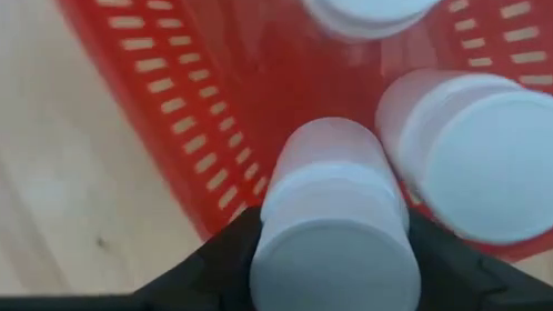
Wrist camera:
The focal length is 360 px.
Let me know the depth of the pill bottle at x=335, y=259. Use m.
0.07 metres.
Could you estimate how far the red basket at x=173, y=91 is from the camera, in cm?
Roughly 12 centimetres.
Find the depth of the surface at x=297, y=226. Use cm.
Roughly 7 centimetres from the viewpoint.
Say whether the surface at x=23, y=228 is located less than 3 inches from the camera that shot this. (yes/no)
no
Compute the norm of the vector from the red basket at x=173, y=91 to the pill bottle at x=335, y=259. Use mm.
About 76 millimetres apart.
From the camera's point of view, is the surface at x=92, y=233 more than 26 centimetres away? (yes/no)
no
